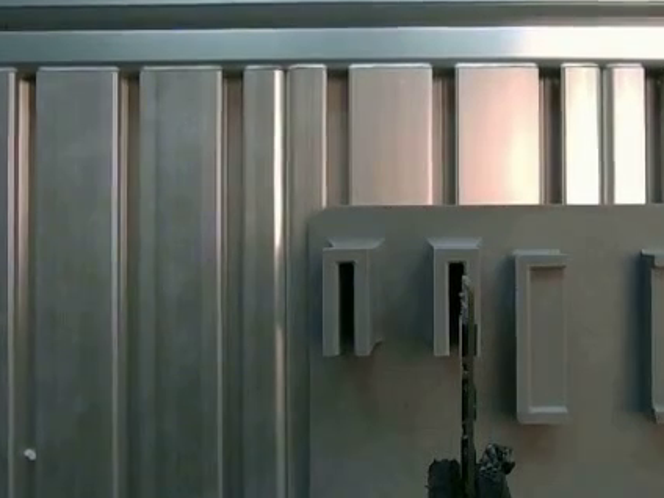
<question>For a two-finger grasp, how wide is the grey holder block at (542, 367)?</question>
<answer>Close to 0.7 in.</answer>
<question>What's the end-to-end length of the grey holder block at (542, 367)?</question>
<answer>About 2.3 in.</answer>
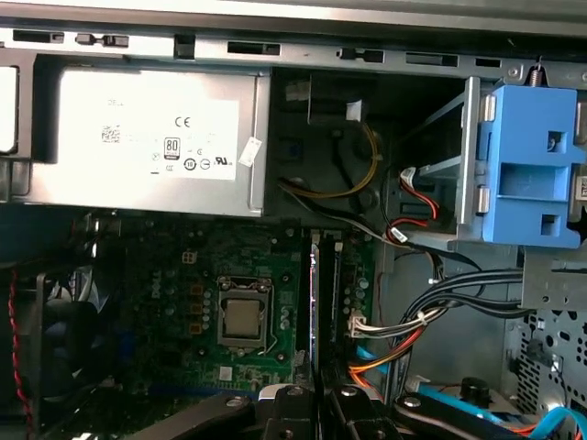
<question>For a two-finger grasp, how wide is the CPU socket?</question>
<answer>Close to 1.8 in.</answer>
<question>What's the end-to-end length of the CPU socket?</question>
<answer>About 2.6 in.</answer>
